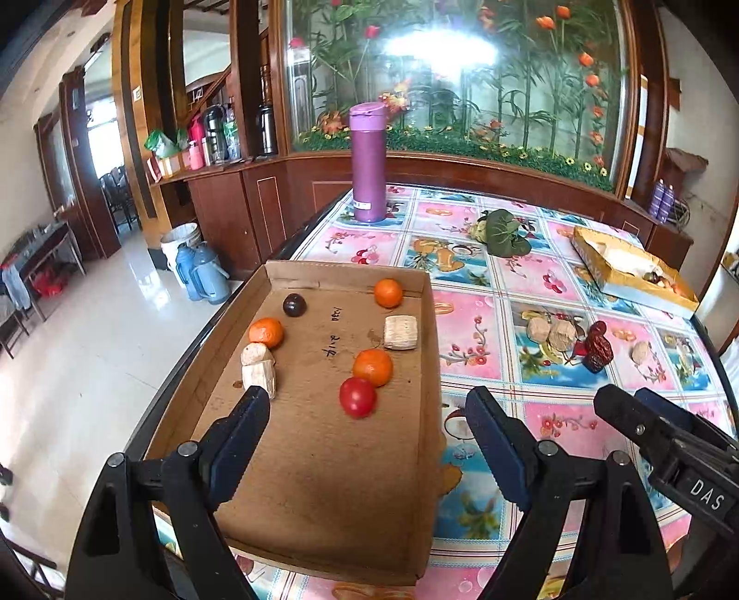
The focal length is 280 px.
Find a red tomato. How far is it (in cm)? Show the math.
Location: (357, 397)
Edges: (358, 377), (358, 419)
Size in pixels = 419 - 377 = 42 px
True size ≈ 3.3 cm
Distance from the camera = focal length * true size / size in pixels = 280 * 3.3 / 42 = 22.0 cm
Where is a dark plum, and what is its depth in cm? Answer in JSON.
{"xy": [294, 305], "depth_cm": 30.3}
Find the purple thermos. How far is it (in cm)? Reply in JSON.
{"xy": [367, 164], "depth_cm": 44.1}
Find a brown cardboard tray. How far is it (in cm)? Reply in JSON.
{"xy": [324, 485], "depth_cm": 17.6}
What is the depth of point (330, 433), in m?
0.208
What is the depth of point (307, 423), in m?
0.214
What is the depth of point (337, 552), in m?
0.137
